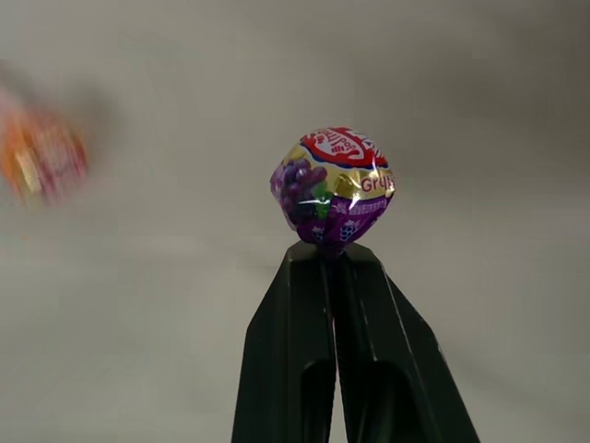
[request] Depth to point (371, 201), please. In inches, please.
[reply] Roughly 3.0 in from the viewpoint.
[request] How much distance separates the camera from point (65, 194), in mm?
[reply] Estimated at 173 mm.
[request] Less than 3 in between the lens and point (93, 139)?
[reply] No.
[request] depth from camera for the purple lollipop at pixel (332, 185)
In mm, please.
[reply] The purple lollipop at pixel (332, 185) sits about 75 mm away.
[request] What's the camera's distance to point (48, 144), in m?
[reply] Point (48, 144) sits about 0.173 m away.
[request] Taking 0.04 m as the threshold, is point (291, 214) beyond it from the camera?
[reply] Yes.
